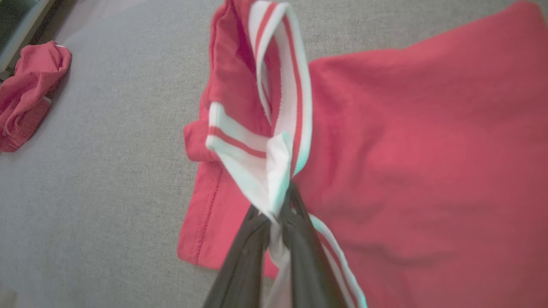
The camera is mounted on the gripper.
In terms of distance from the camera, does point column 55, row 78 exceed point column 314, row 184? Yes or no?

Yes

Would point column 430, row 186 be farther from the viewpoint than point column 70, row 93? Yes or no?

No

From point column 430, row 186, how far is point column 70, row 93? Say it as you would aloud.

Forty-seven centimetres

